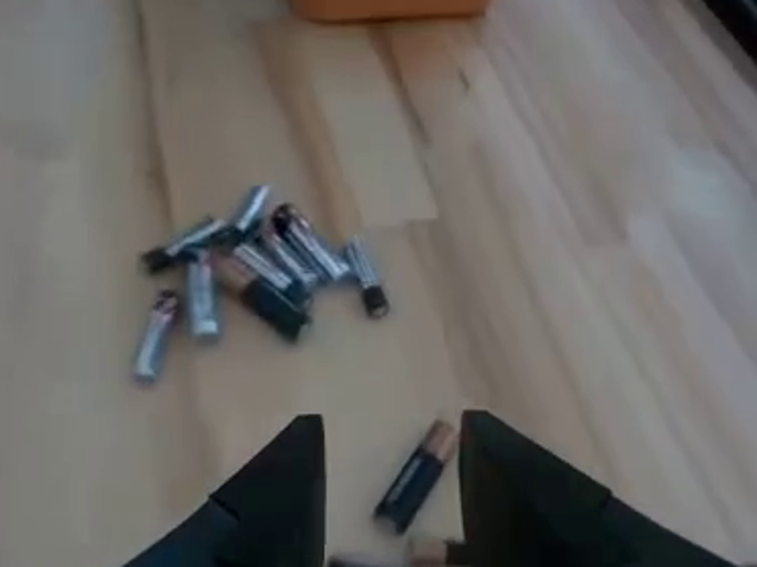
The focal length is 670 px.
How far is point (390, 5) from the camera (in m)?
0.416
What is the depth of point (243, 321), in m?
0.302
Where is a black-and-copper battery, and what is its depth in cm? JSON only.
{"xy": [251, 290], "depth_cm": 30.0}
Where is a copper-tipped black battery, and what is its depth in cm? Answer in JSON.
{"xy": [423, 468], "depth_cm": 26.5}
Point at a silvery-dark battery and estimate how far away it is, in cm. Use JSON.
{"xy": [147, 366], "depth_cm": 28.0}
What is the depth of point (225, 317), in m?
0.303
